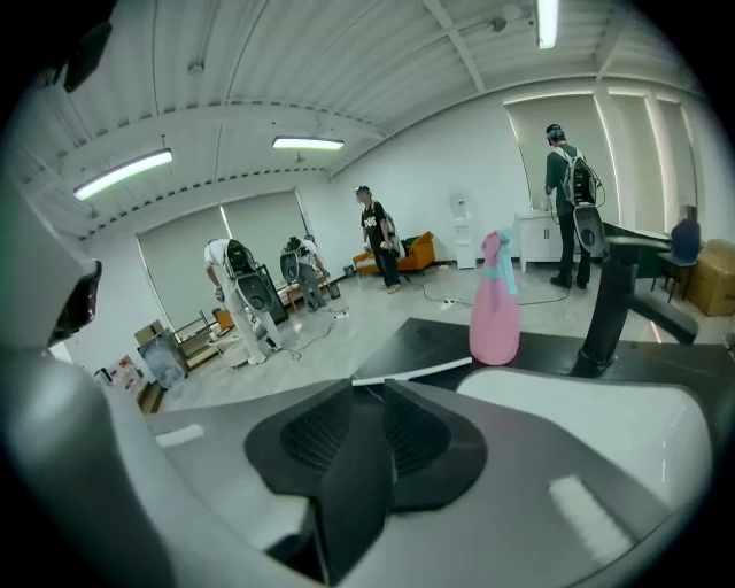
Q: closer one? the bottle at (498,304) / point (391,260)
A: The bottle at (498,304) is nearer the lens.
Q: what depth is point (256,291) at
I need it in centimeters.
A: The depth is 168.7 centimeters.
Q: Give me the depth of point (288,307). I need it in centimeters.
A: The depth is 350.3 centimeters.
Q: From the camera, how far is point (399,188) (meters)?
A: 3.093 meters.
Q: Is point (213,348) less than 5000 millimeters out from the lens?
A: yes
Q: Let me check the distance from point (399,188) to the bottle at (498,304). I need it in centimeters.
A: Roughly 358.5 centimeters.
